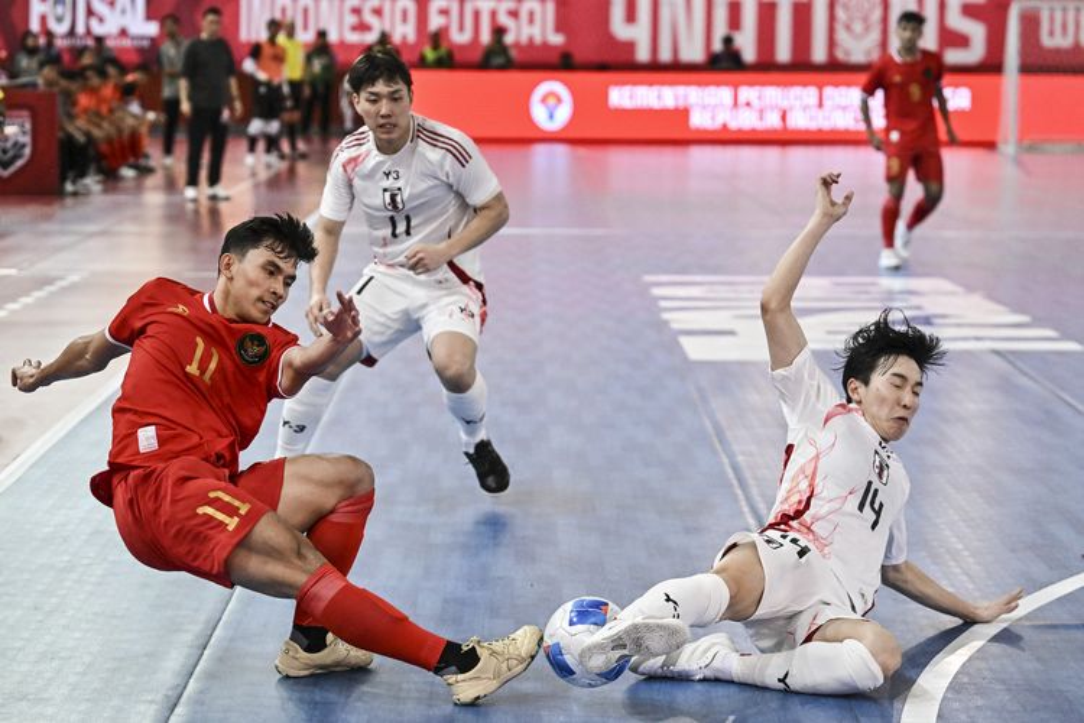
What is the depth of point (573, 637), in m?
4.738
